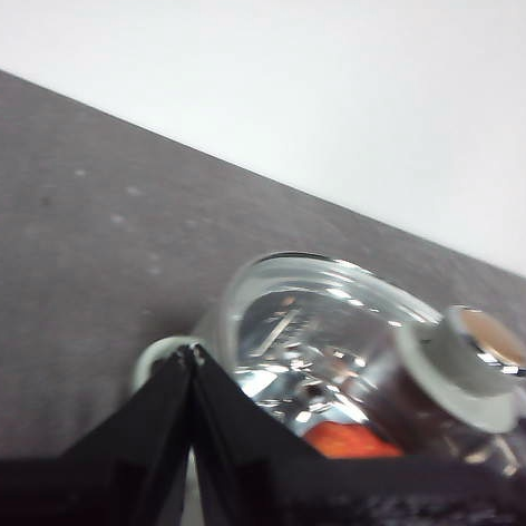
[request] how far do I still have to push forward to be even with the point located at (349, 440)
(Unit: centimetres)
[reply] 10.9
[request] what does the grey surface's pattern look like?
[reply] it's a mottled grey with a few faint lighter specks.
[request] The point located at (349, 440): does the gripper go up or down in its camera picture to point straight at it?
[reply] down
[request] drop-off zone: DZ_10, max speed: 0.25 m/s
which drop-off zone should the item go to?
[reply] DZ_10
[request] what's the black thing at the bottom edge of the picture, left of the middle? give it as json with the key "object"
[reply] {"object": "gripper"}
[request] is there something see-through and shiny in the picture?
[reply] yes, there's a clear, shiny bowl-like container.
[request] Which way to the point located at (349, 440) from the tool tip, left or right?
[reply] right
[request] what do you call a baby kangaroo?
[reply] a joey
